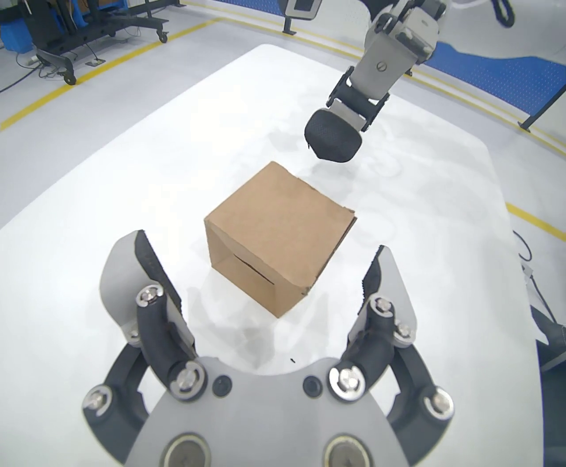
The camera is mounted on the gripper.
Operator: Compared to the carton located at (x=279, y=238), how much farther from the lens is pixel (x=341, y=323)? A rough figure will do.
Robot: 6 cm
Operator: Quick one: depth of pixel (x=192, y=95)? A rough figure will do.
Robot: 34 cm
Operator: Taking pixel (x=120, y=406) as the closer one, how much farther is pixel (x=448, y=436)? A rough figure will do.
Robot: 10 cm
